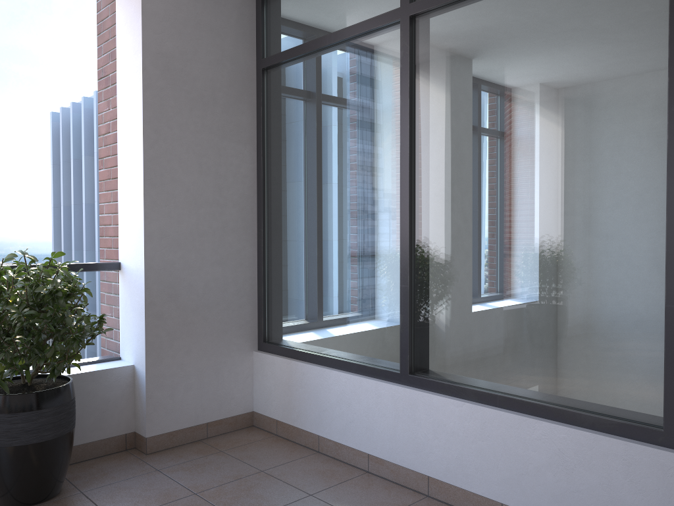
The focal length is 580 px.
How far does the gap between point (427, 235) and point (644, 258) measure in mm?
1005

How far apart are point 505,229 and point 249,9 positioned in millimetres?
2331

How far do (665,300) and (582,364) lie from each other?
42cm

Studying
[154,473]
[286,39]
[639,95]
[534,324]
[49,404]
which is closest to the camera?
[639,95]

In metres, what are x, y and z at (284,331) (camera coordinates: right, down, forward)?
(-0.33, 0.50, 3.72)

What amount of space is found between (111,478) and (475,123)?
2.55 metres

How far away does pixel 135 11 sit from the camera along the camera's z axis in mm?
3351

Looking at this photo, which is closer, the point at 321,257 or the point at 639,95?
the point at 639,95

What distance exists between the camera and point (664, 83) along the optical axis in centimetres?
209

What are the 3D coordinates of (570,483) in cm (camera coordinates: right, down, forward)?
(92, 91, 230)

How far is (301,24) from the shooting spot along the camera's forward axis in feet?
11.6

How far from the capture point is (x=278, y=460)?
10.7 ft

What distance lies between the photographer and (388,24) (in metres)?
3.01

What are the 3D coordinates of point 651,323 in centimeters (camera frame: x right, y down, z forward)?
(115, 26, 213)

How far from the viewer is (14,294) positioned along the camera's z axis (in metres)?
2.60

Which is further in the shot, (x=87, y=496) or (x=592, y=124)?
(x=87, y=496)

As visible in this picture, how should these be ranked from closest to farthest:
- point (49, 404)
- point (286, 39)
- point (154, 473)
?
point (49, 404), point (154, 473), point (286, 39)

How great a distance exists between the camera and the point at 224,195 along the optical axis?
12.1ft

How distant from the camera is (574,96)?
2.33m

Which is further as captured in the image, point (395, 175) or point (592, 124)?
point (395, 175)

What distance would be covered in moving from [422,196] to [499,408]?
1.06m

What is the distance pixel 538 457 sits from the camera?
94.6 inches

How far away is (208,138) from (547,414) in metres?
2.47
